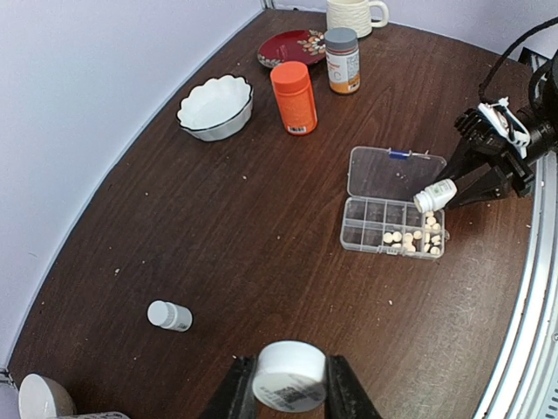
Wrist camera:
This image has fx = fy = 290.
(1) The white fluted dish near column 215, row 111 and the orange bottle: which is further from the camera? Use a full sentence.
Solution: When the white fluted dish near column 215, row 111 and the orange bottle are compared by camera distance, the farther is the white fluted dish.
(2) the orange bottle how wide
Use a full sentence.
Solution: A grasp on the orange bottle requires a jaw opening of about 0.050 m.
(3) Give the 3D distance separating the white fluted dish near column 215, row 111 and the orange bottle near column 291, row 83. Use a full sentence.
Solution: Measured in 3D, the distance from the white fluted dish near column 215, row 111 to the orange bottle near column 291, row 83 is 0.200 m.
